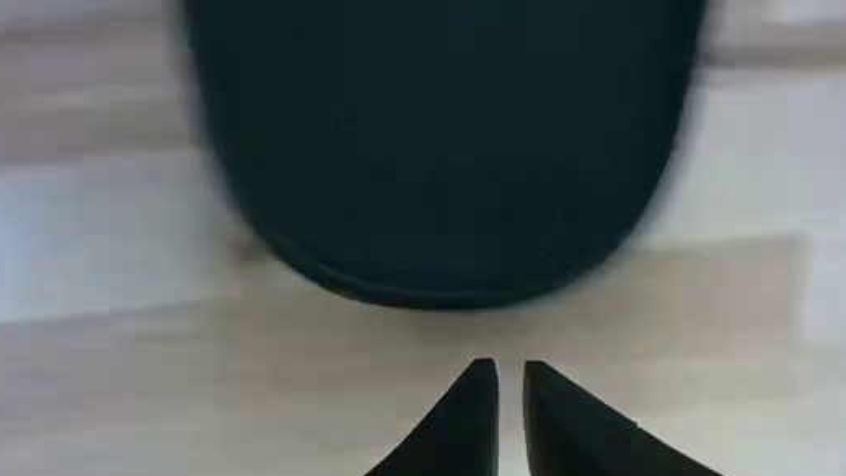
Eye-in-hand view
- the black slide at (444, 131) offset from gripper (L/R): 1.6 centimeters left.
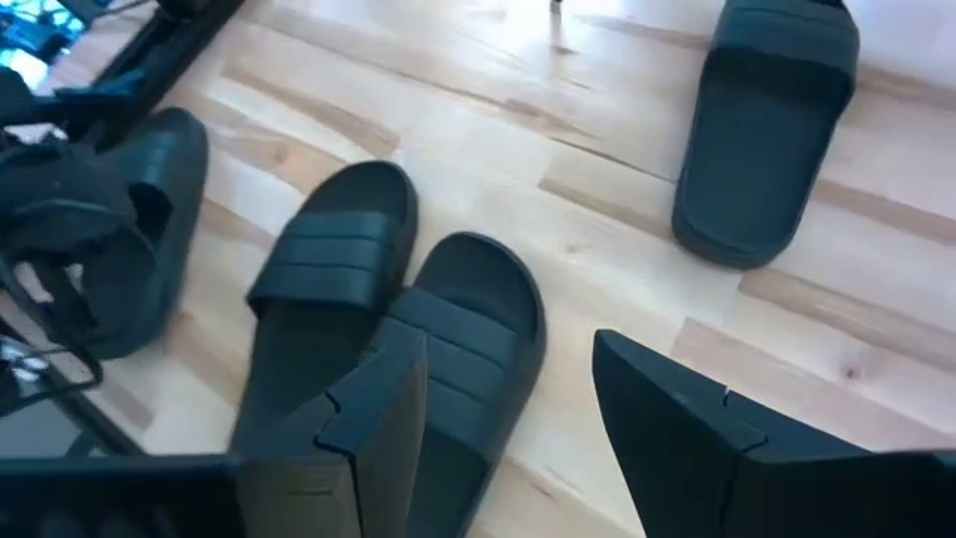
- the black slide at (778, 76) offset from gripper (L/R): 18.8 centimeters right.
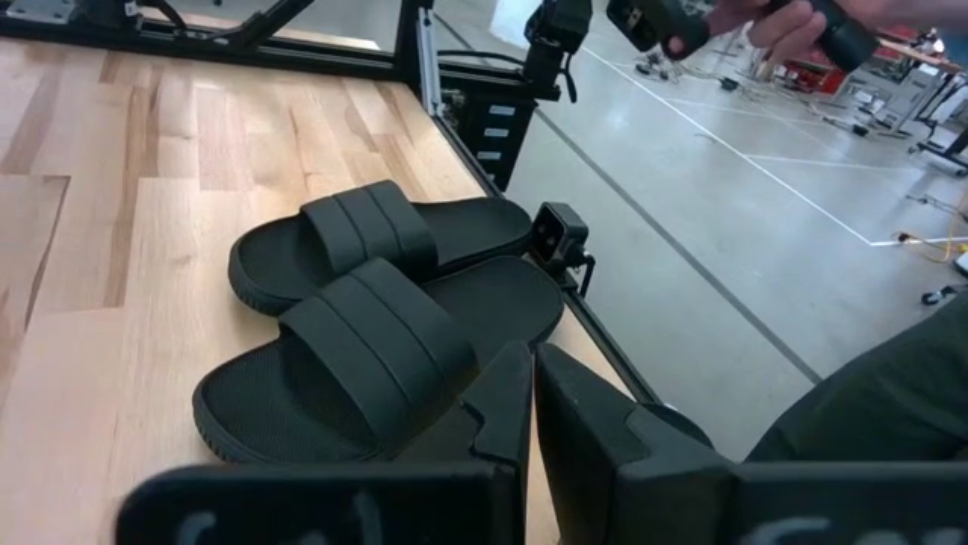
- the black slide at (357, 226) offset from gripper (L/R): 10.2 centimeters left.
